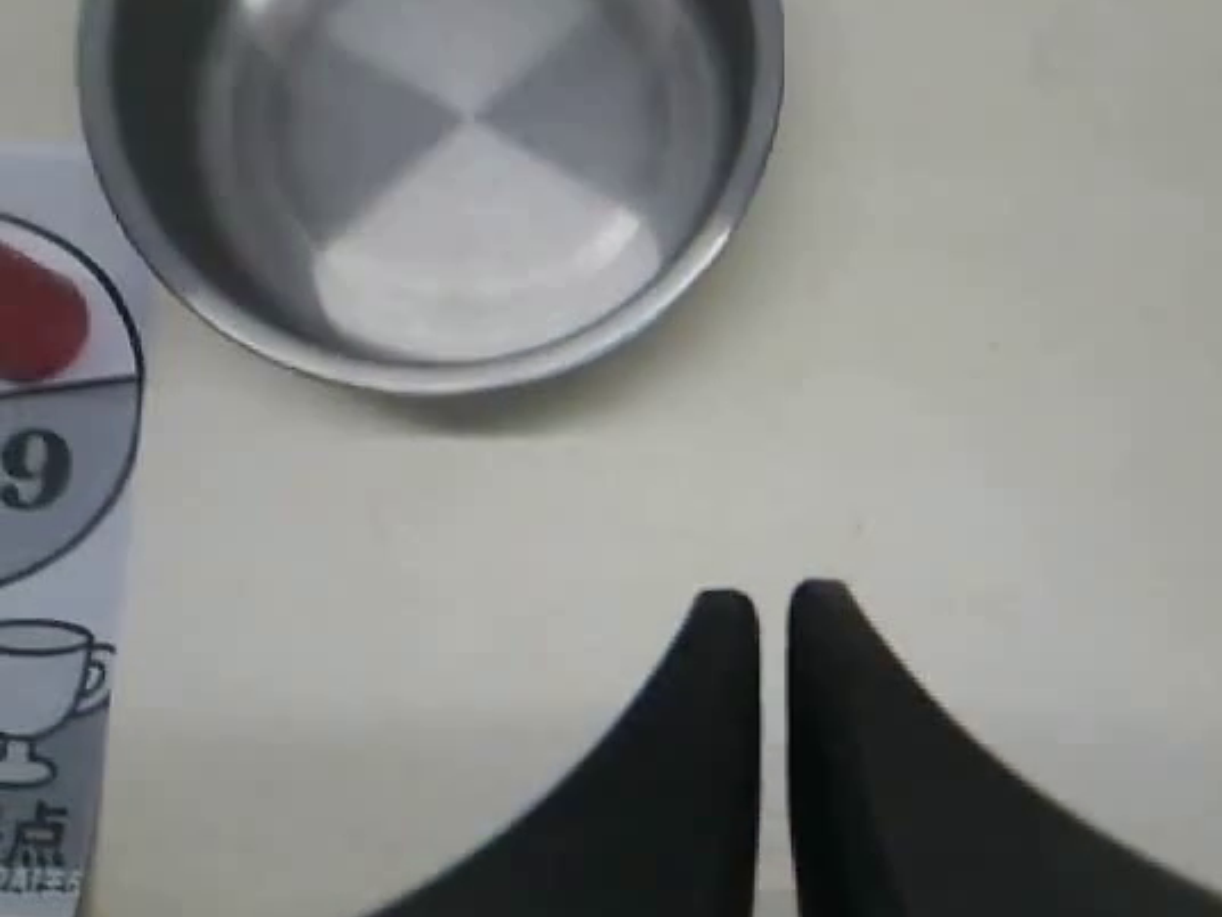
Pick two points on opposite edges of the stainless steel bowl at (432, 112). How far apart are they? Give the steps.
Real size ≈ 17.2 cm
Edge pixels: (90, 150), (769, 150)
Apparent size = 769 - 90 = 679 px
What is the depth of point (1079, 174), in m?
0.342
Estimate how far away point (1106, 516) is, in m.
0.325
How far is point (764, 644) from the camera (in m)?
0.315
